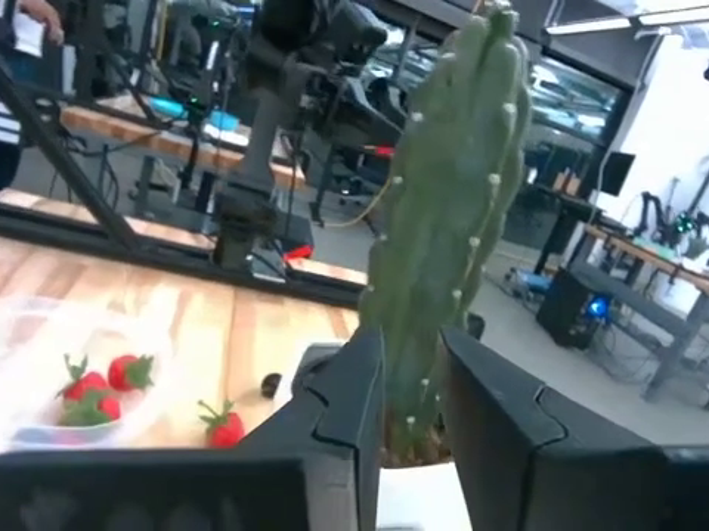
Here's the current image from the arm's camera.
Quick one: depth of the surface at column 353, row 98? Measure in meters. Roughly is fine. roughly 0.4 m
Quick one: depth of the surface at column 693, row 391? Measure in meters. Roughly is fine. roughly 3.3 m
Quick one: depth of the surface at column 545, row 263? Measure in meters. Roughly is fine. roughly 4.7 m
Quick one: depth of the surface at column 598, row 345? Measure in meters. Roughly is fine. roughly 3.5 m
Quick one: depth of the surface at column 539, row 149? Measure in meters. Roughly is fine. roughly 4.9 m
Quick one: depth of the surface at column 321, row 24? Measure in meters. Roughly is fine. roughly 0.5 m
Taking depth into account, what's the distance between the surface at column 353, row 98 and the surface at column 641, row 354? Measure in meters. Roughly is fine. roughly 3.8 m
